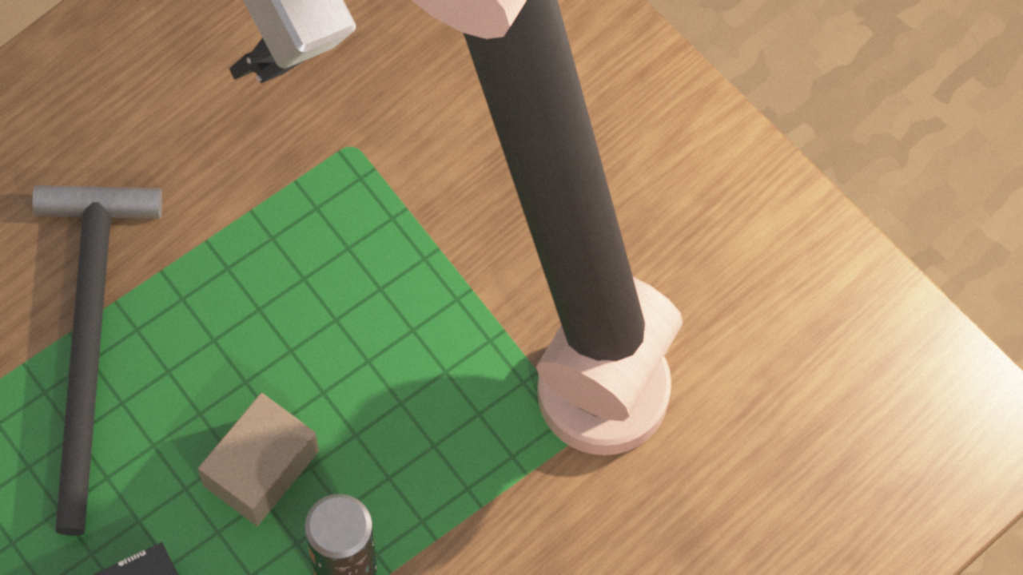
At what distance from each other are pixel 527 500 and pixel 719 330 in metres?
0.229

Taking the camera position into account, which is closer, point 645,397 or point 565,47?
point 565,47

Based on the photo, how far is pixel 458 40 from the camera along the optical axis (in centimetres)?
244.7

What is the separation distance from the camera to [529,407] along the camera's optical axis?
2.321 meters

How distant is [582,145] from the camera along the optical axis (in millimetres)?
1881

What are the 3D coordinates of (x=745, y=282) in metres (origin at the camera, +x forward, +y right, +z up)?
(2.366, 0.205, 0.005)

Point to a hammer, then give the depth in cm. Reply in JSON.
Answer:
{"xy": [87, 325], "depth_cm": 231.6}

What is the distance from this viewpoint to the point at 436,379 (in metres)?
2.329

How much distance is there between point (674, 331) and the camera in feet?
7.239

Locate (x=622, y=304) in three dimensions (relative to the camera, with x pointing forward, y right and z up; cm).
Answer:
(209.5, 8.6, -1.3)

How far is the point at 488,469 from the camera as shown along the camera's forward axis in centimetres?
230.1

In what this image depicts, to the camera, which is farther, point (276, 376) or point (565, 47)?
point (276, 376)

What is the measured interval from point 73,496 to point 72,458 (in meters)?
0.033

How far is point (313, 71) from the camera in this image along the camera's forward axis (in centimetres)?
243.4

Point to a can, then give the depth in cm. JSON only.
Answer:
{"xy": [340, 537], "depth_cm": 213.9}

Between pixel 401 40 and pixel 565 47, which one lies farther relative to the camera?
pixel 401 40

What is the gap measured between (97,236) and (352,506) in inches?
14.81

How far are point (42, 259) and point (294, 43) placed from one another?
0.538m

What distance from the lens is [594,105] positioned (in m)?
2.426
